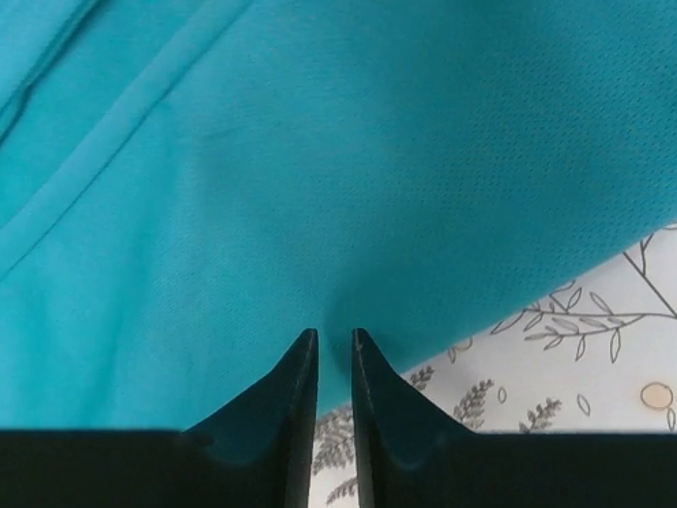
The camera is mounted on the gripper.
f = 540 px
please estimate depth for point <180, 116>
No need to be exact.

150 mm.

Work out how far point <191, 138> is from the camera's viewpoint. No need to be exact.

149 mm.

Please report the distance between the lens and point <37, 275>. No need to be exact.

191 mm.

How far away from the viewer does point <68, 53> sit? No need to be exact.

156 mm.

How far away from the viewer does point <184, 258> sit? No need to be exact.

160 mm.

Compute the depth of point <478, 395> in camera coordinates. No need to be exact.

160 mm.

